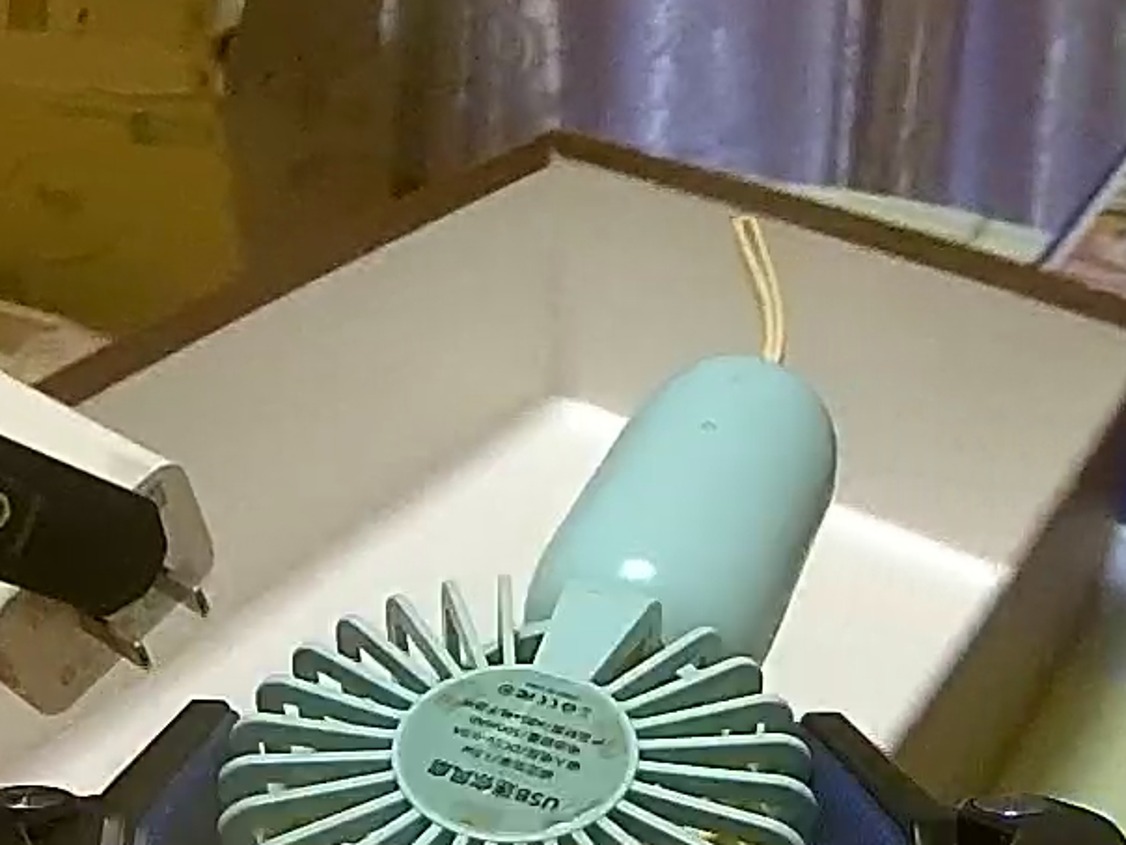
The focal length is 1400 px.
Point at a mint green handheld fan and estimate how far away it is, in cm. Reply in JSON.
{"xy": [521, 793], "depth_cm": 12.5}
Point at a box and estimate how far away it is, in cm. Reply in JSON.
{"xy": [931, 420], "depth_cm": 47.9}
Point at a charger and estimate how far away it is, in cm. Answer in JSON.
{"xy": [45, 651], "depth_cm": 19.9}
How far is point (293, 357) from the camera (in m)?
0.453
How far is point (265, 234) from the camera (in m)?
1.224
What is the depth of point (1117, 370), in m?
0.424
